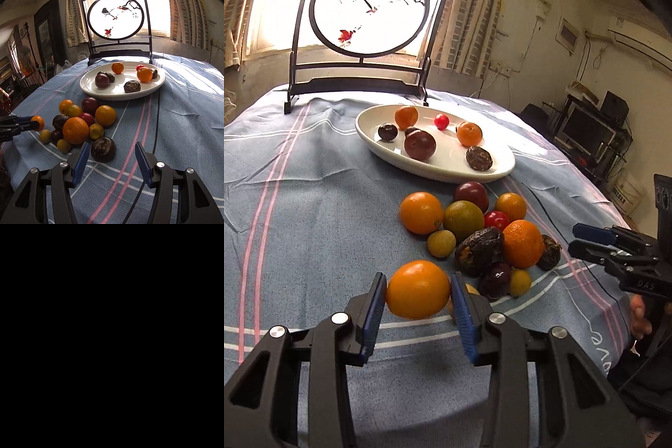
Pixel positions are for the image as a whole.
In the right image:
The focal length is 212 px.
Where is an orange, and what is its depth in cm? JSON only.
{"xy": [417, 288], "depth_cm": 10.6}
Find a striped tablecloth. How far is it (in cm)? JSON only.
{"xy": [283, 224], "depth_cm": 16.6}
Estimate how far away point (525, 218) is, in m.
0.25
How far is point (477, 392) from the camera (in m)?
0.10
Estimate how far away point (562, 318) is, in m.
0.15
